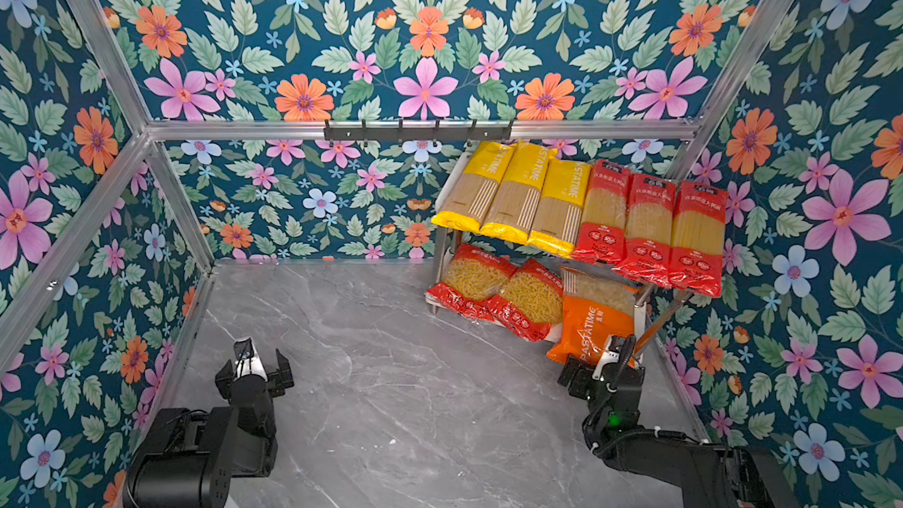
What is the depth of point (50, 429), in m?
0.73
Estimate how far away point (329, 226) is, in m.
1.18
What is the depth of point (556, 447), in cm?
90.3
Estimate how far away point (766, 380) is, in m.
0.82
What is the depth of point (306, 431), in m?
0.93
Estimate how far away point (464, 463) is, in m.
0.89
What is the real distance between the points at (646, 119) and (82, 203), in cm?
113.2
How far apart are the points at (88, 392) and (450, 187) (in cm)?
79.5
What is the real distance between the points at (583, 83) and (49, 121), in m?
0.97
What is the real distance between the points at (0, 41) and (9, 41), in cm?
1.9
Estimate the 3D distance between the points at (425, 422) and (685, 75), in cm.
87.9
